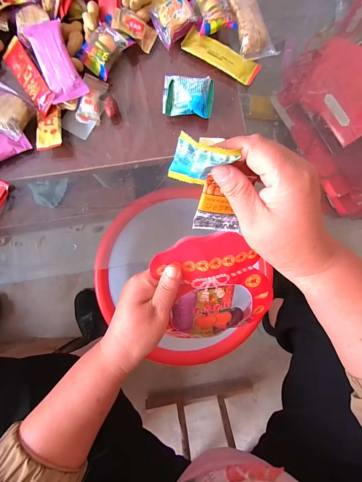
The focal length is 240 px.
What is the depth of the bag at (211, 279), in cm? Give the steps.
Edges: (149, 271), (272, 271)
Physical size ≈ 15.1 cm
Size in pixels = 272 - 149 = 123 px
Depth = focal length · physical size / size in pixels = 240 · 15.1 / 123 = 29.5 cm
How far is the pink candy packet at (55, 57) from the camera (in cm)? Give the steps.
Edges: (41, 23), (72, 99)
Physical size ≈ 10.0 cm
Size in pixels = √((72 - 41)² + (99 - 23)²) = 82 px
Depth = focal length · physical size / size in pixels = 240 · 10.0 / 82 = 29.3 cm
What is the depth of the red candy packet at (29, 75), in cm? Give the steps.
Edges: (8, 45), (49, 108)
Physical size ≈ 9.4 cm
Size in pixels = √((49 - 8)² + (108 - 45)²) = 75 px
Depth = focal length · physical size / size in pixels = 240 · 9.4 / 75 = 30.1 cm
